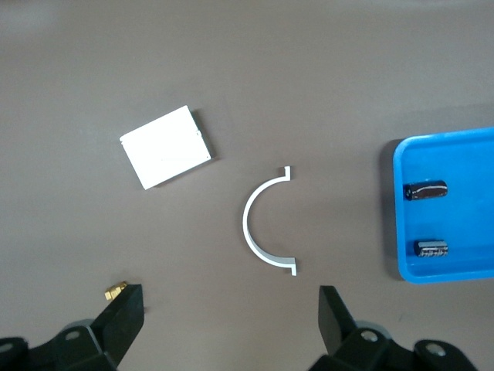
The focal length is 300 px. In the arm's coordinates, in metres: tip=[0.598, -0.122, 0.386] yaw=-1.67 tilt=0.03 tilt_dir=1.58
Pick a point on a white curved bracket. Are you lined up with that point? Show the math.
White curved bracket: pixel (246, 220)
Spot straight below the gripper: (249, 205)
Gap right in the image ~ -0.007 m
Gap up in the image ~ -0.028 m
Image right, in the arm's axes = (cos(yaw), sin(yaw)) = (cos(-1.67), sin(-1.67)) = (-0.099, -0.995)
Image up, in the arm's axes = (-sin(yaw), cos(yaw)) = (0.995, -0.099)
Move = gap right * image right + gap up * image up = -0.007 * (-0.099, -0.995) + (-0.028) * (0.995, -0.099) = (-0.027, 0.010) m
New position = tip + move = (0.598, -0.122) + (-0.027, 0.010) = (0.571, -0.112) m
Distance to move = sqrt((-0.027)**2 + 0.010**2) = 0.029 m
Lined up (within 0.02 m)? 0.029 >= 0.02, so no
